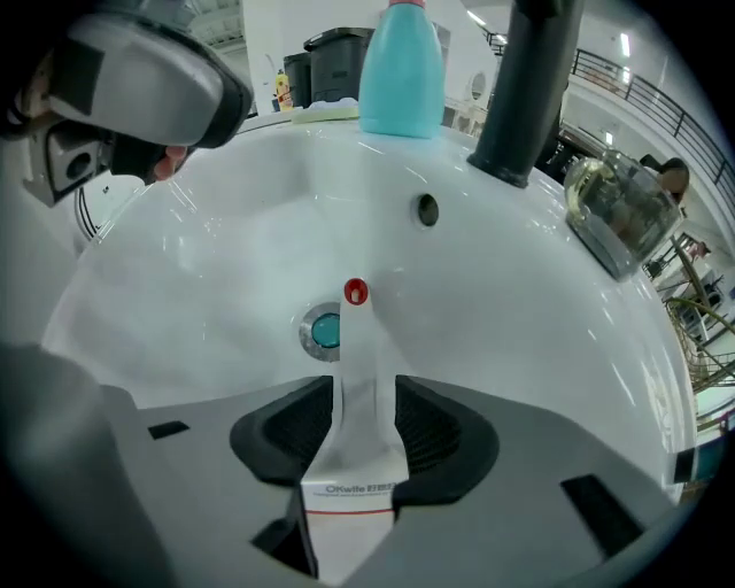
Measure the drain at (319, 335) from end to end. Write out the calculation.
Real size ≈ 5.4 cm
Opposite edges: (319, 304), (319, 360)
Size in the image = 360 - 304 = 56 px
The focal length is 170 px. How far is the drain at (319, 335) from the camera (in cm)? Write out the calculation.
Distance from the camera = focal length · real size / size in the image = 170 · 5.4 / 56 = 16.4 cm
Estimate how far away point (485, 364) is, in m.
0.083
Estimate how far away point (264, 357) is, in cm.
14.8
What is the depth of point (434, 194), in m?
0.090
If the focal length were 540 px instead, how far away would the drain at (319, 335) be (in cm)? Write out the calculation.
Distance from the camera = focal length · real size / size in the image = 540 · 5.4 / 56 = 52.1 cm
